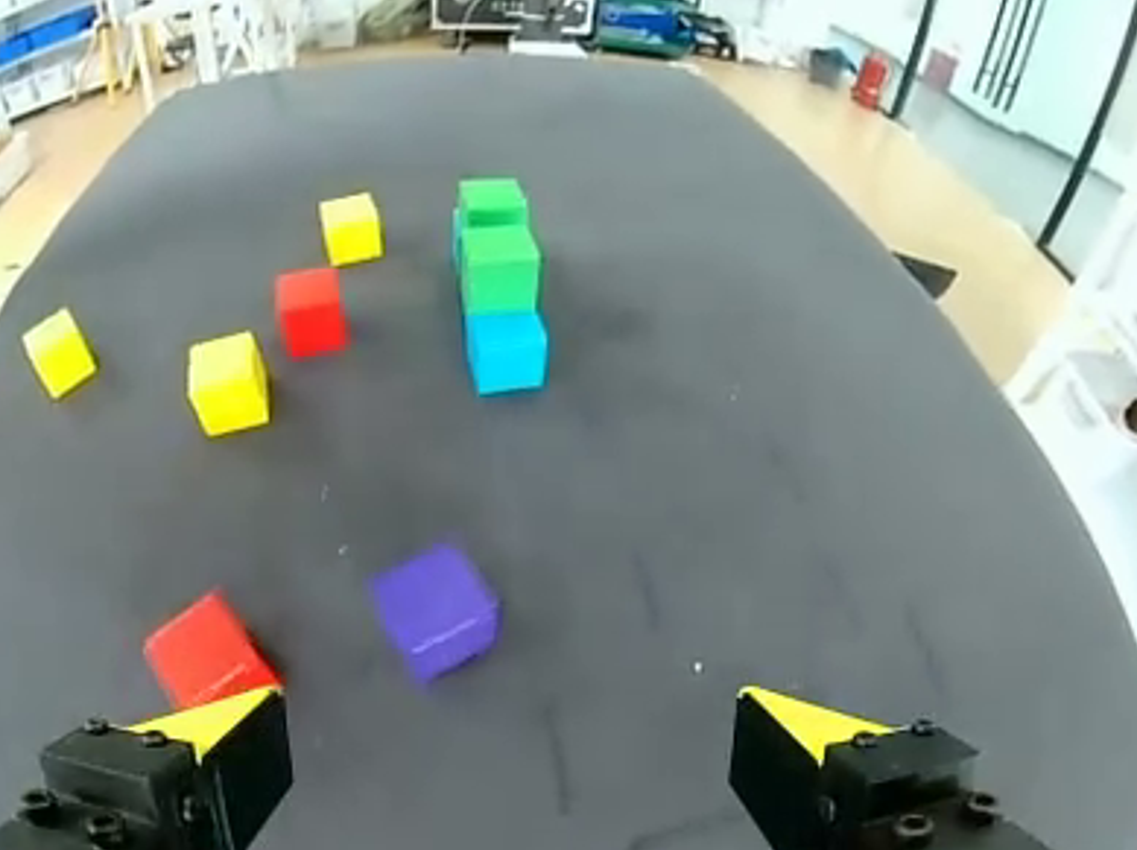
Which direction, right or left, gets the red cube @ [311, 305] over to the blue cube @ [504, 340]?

right

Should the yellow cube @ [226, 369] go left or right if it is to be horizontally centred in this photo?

right

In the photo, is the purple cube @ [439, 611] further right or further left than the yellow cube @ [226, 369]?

right

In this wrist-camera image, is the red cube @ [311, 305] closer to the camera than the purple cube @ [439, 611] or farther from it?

farther

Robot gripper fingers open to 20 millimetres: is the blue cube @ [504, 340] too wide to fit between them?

yes

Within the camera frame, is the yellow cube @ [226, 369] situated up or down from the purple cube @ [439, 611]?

up

